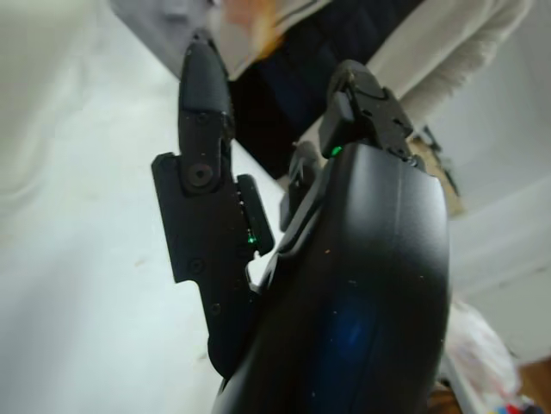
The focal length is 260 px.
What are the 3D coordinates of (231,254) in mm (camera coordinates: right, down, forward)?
(-10, 15, 74)

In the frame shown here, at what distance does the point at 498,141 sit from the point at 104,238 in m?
3.509

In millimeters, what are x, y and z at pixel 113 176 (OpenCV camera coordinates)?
(-150, -26, 253)

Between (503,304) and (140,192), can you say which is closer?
(140,192)

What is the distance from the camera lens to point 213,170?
7.8 cm

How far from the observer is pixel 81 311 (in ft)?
0.571

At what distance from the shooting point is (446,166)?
9.136ft

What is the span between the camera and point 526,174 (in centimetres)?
270.0

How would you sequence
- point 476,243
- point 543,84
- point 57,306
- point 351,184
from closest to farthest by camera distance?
point 351,184 < point 57,306 < point 543,84 < point 476,243

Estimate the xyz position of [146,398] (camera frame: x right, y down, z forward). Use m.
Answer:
(-0.083, 0.136, 0.177)

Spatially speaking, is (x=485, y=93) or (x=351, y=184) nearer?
(x=351, y=184)

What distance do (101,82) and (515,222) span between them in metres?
4.130

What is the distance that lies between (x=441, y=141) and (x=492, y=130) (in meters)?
0.477

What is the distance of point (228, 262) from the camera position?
0.073 m

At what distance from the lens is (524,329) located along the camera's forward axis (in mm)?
2974

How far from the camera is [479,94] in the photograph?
2.401 meters

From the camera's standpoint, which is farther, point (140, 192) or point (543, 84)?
point (543, 84)

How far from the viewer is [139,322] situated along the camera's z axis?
20.1 cm

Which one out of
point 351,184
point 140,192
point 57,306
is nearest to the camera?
point 351,184

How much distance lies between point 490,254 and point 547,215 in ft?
2.435

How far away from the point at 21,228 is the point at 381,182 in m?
0.223

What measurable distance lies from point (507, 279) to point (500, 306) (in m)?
0.370

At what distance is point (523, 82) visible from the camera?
7.481ft
